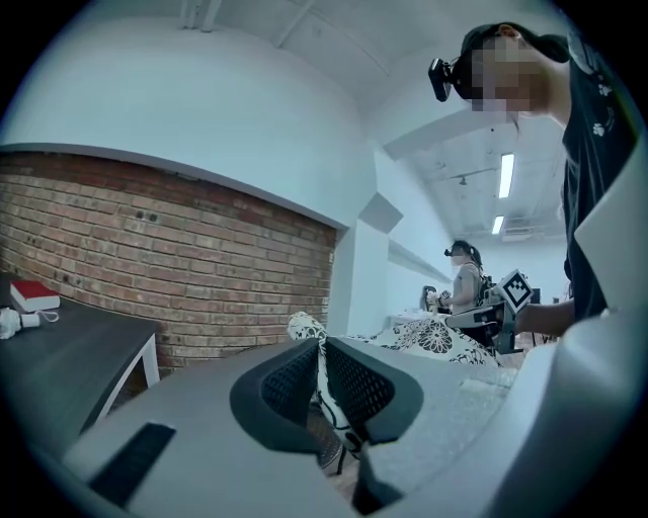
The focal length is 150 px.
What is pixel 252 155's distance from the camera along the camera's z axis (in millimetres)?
629

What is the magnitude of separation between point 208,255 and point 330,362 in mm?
774

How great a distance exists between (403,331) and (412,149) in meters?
1.402

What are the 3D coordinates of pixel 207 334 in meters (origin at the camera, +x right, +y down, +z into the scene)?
(-0.559, 0.356, 0.590)

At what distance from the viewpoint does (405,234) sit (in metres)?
1.603

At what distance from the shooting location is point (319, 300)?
101.9cm

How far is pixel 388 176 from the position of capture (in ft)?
3.351

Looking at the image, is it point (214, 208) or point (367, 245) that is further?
point (367, 245)

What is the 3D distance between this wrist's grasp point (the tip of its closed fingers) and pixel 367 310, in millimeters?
995

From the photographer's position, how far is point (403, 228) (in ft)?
5.199

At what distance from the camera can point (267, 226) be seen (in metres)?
0.822

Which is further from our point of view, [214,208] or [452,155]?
[452,155]

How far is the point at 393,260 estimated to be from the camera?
5.710 ft

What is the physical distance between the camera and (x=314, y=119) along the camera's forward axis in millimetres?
883

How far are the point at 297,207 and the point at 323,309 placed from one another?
0.684 meters

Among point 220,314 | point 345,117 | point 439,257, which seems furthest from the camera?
point 439,257

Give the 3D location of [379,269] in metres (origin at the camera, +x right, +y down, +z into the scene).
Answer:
(0.421, 0.071, 1.125)

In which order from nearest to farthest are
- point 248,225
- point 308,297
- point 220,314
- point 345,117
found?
point 220,314, point 248,225, point 308,297, point 345,117

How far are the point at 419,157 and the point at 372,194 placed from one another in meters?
2.040

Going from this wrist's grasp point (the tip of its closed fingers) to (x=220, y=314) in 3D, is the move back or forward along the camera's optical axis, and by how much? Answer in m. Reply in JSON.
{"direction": "forward", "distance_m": 0.532}

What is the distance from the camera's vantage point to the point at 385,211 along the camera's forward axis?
104.4cm

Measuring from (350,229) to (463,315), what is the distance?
0.864 m

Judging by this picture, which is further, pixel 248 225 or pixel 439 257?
pixel 439 257

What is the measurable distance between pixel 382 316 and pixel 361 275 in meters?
0.414

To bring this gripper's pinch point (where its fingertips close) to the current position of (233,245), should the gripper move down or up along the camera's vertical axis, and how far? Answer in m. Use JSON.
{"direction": "up", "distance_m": 0.129}

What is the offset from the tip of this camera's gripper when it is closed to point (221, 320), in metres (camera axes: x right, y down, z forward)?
(-0.507, 0.240, 0.531)

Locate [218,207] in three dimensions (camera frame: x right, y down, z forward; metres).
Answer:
(-0.526, -0.262, 0.657)
